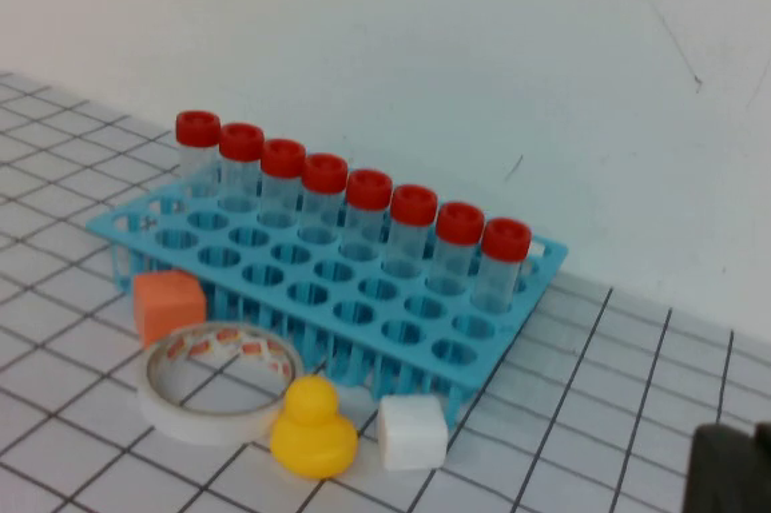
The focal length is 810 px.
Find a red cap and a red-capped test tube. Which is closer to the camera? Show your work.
Red cap: pixel (197, 127), depth ≈ 49.5 cm
Red-capped test tube: pixel (505, 241), depth ≈ 44.6 cm
Compare the depths: 44.6 < 49.5
Answer: red-capped test tube
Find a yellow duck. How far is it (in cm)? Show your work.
Location: (313, 441)
Edge pixels: (301, 475), (334, 389)
Size in the image = √((334 − 301)² + (475 − 389)²) = 92 px
True size ≈ 4.5 cm
Distance = focal length × true size ÷ size in the image = 810 × 4.5 ÷ 92 = 39.6 cm
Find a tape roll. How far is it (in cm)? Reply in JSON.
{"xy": [189, 425], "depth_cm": 41.1}
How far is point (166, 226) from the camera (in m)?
0.490
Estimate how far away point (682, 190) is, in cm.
57.0
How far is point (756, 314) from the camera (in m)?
0.590
